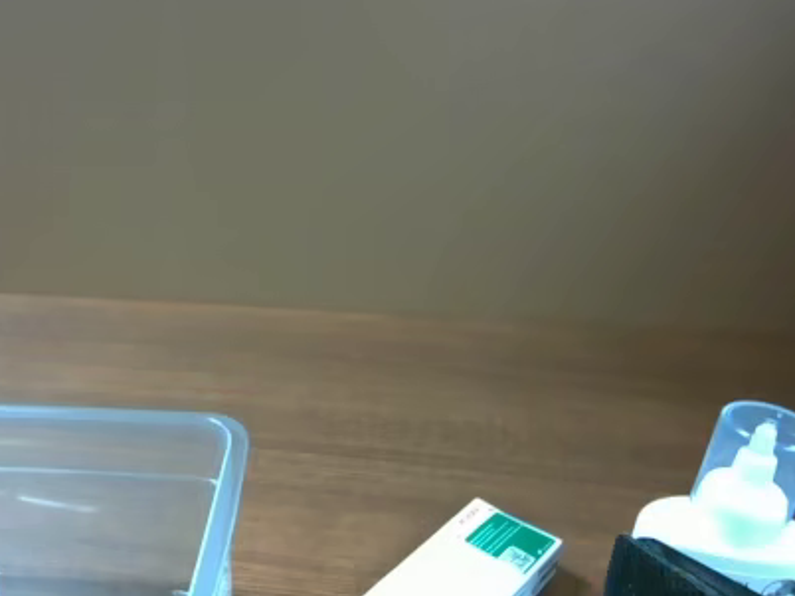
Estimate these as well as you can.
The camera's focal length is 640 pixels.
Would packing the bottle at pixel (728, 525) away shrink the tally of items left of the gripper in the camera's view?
no
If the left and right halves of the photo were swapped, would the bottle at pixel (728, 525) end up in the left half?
yes
